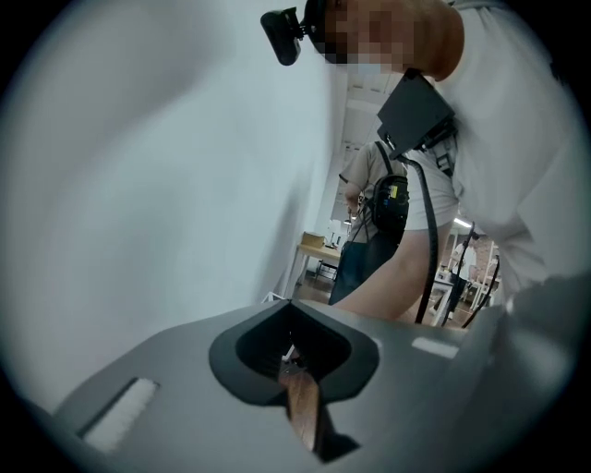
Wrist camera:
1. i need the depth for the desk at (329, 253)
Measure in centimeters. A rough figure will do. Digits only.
113
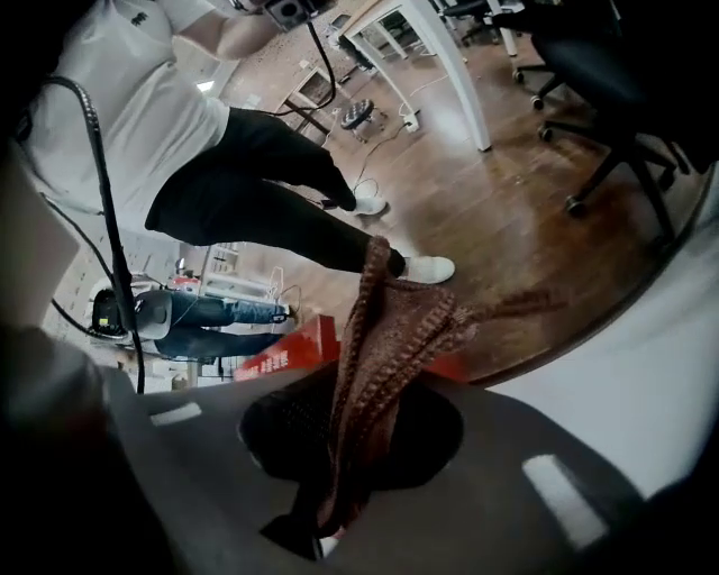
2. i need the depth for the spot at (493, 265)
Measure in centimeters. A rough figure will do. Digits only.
44
